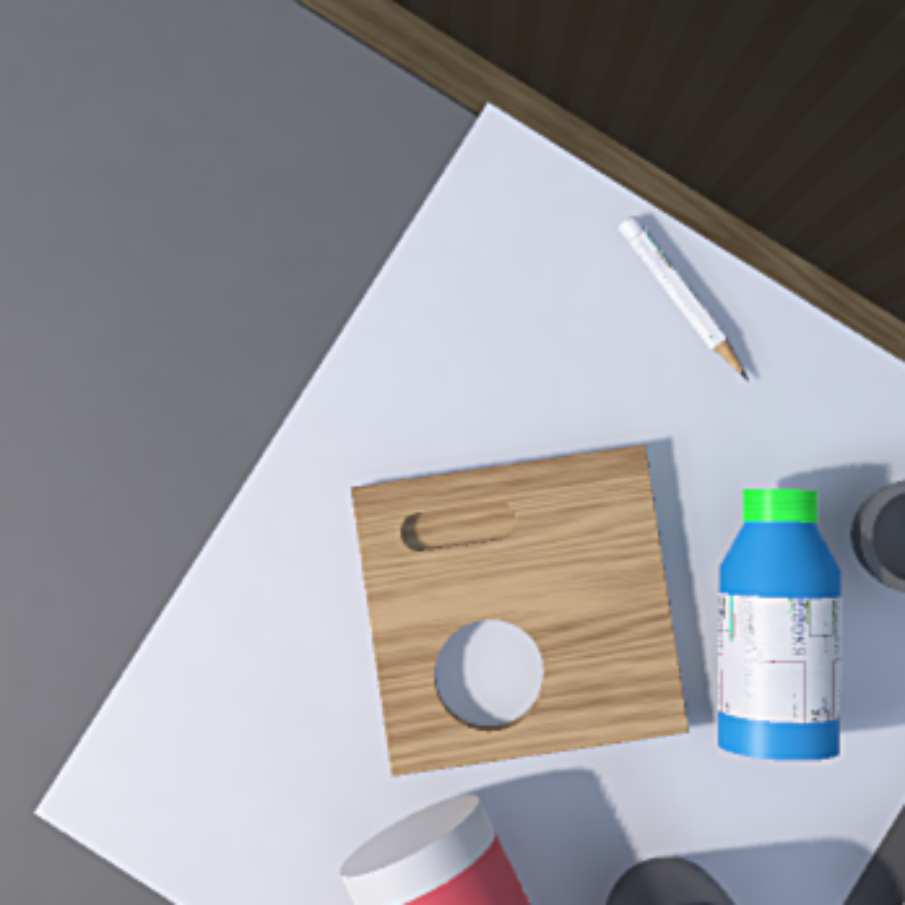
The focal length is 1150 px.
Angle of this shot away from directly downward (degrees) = 3°
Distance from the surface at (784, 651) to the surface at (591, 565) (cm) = 8.5 cm
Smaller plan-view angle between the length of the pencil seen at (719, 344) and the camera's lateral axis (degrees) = 53°
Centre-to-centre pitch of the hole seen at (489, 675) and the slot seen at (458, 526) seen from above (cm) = 6.4 cm
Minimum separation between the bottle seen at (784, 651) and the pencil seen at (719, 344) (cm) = 4.7 cm
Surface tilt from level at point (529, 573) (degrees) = 0°
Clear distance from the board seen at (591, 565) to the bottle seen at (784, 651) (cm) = 1.2 cm
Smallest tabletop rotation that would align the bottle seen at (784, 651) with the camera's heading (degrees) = 3°
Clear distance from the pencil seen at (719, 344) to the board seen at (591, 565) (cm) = 5.1 cm
